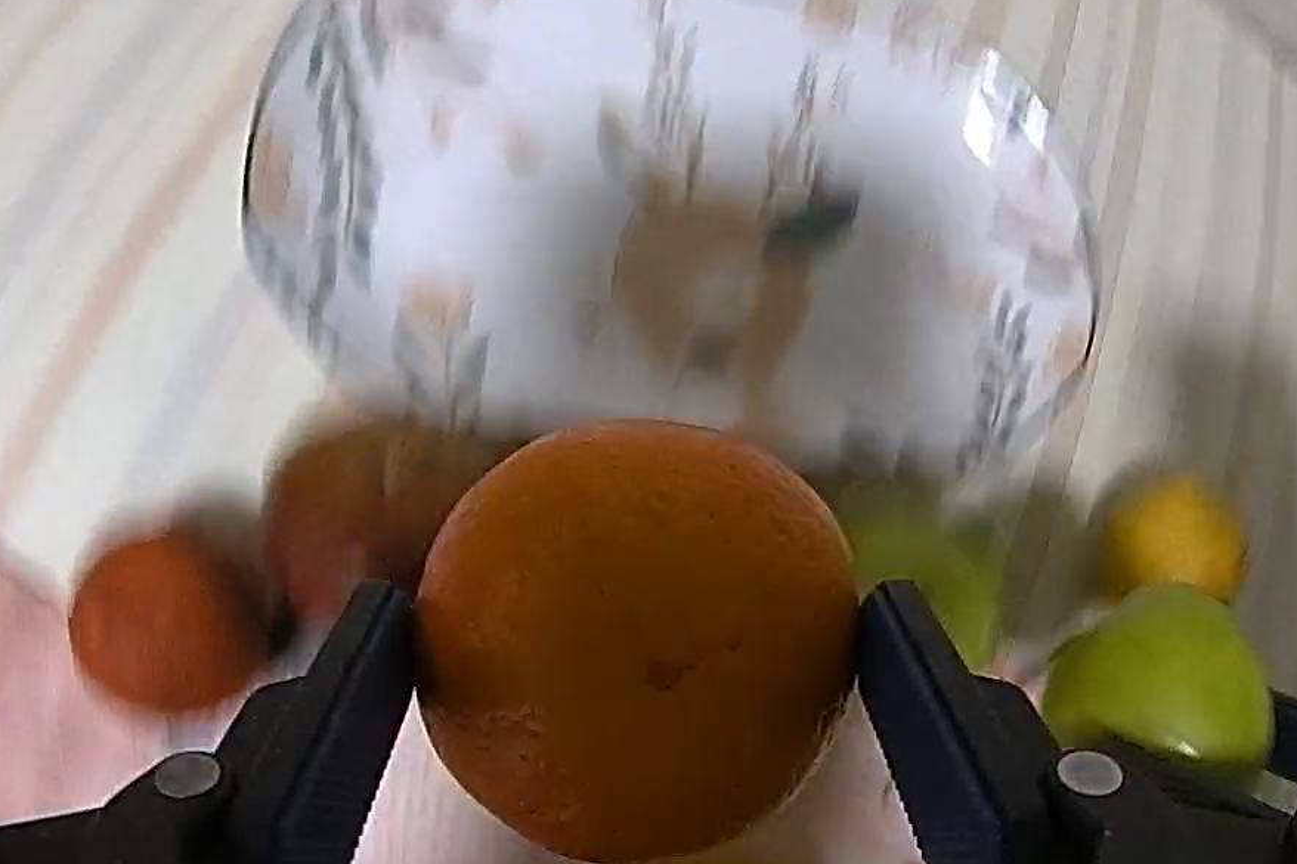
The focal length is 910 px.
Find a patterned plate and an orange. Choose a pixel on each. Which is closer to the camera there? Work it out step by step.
Patterned plate: at (554, 176), depth: about 28.0 cm
Orange: at (637, 603), depth: about 10.3 cm
Compare the depths: 10.3 < 28.0
Answer: orange
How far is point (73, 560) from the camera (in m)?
0.230
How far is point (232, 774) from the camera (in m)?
0.070
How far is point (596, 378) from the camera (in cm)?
26.4
